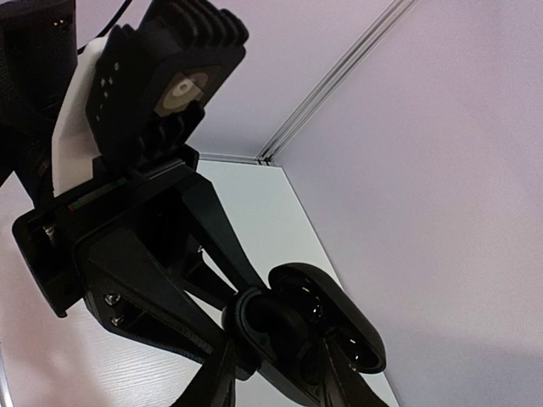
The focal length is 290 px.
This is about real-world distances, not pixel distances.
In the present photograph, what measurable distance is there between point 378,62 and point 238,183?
1.461 feet

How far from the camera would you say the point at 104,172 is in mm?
110

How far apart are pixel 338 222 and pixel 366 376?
38.1 cm

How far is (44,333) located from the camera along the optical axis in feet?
0.902

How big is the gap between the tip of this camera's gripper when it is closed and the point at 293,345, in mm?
7

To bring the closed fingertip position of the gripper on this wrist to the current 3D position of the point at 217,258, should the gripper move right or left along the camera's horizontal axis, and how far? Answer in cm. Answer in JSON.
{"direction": "left", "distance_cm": 2.4}

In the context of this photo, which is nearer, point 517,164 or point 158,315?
point 158,315

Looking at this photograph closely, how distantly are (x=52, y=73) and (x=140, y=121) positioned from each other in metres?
0.090

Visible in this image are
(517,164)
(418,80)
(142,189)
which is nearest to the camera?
(142,189)

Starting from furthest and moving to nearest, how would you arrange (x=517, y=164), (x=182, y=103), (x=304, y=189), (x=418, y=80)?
1. (x=304, y=189)
2. (x=418, y=80)
3. (x=517, y=164)
4. (x=182, y=103)

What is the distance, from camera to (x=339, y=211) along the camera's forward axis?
699mm

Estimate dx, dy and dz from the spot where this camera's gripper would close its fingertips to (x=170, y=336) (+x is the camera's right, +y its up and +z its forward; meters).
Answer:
(-0.045, -0.005, 0.017)

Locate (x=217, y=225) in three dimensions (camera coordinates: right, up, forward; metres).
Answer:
(-0.023, -0.010, 0.122)

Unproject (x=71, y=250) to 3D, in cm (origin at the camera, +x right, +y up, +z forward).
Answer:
(-7.0, -1.7, 8.3)

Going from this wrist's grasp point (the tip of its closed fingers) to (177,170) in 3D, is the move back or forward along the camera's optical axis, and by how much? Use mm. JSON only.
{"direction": "forward", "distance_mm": 39}

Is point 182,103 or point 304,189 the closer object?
point 182,103

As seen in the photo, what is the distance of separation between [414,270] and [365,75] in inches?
18.17

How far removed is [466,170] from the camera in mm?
475

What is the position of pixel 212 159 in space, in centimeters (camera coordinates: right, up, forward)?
(-16.1, 11.4, 75.7)

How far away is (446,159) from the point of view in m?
0.503

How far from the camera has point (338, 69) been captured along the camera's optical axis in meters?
0.658

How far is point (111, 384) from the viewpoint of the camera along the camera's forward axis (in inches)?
11.53

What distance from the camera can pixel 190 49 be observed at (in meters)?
0.057

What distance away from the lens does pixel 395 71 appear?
1.861 ft

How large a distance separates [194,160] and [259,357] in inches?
4.04

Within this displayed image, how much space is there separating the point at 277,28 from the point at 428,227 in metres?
0.505
